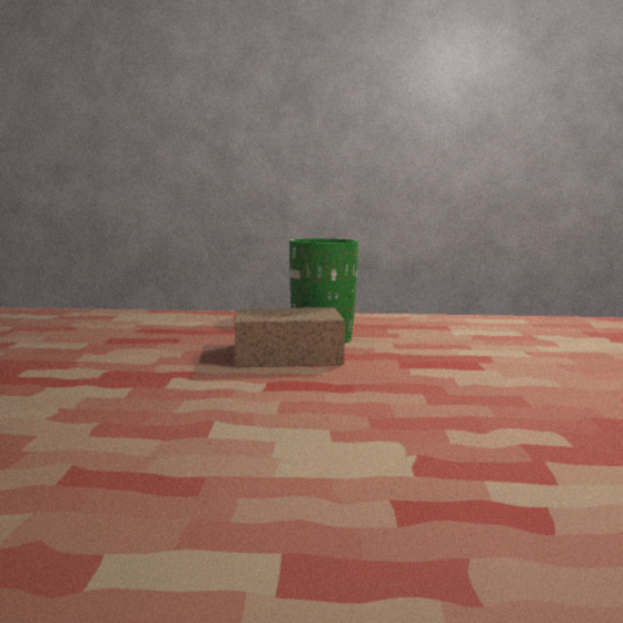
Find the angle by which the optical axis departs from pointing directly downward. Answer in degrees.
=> 79
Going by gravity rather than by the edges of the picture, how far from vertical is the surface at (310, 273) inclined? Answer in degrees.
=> 1
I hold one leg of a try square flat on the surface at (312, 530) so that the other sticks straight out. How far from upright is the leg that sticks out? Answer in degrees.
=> 0
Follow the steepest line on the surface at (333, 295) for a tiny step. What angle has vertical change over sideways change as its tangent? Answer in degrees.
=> 88
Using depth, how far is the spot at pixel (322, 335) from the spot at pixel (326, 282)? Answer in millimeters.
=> 75
